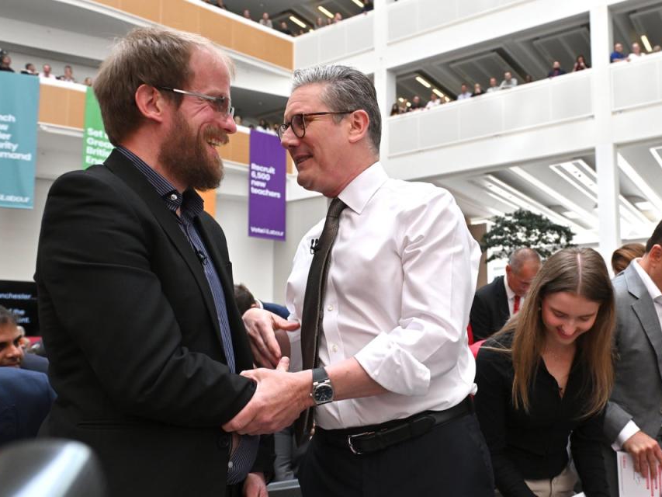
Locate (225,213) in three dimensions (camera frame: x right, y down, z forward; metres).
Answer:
(-2.99, -1.00, 19.39)

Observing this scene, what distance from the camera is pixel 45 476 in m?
0.58

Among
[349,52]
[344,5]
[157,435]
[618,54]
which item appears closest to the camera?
[157,435]

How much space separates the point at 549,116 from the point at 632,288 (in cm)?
1244

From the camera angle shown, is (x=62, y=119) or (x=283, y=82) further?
(x=283, y=82)

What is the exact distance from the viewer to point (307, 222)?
1919cm

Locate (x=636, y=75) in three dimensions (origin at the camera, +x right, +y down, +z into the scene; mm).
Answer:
(6062, -3423, 13481)

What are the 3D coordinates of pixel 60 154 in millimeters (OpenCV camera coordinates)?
(-6487, -2246, 16470)

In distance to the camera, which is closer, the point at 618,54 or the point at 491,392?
the point at 491,392

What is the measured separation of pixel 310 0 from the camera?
22117mm

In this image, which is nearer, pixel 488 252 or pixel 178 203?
pixel 178 203

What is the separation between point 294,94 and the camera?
2032 mm

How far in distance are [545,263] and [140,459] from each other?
72.0 inches

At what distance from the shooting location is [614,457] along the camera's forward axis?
2.81 metres

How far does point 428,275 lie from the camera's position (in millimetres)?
1693

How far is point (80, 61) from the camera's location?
60.2 ft

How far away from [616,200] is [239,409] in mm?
13830

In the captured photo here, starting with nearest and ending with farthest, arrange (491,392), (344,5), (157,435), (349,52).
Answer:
(157,435), (491,392), (349,52), (344,5)

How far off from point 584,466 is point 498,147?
1341cm

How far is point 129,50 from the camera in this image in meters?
1.70

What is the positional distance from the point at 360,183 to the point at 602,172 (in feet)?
42.9

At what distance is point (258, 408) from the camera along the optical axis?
148 cm

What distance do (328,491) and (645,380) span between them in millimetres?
1699
